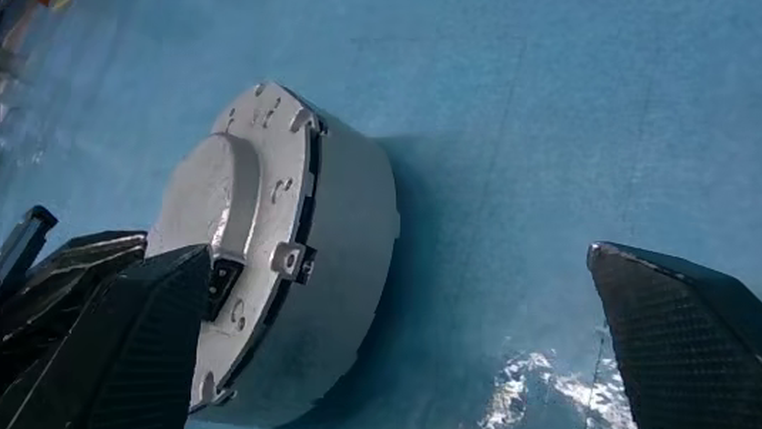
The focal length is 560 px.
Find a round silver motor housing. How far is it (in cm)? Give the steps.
Position in the image: (289, 193)
Endpoints: (204, 419), (325, 113)
Size in pixels = sqrt((325 - 204)**2 + (419 - 113)**2) = 329 px
True size ~ 8.2 cm
Distance = focal length * true size / size in pixels = 560 * 8.2 / 329 = 14.0 cm
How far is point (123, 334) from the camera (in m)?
0.068
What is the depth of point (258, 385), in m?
0.132
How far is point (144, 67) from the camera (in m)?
0.411
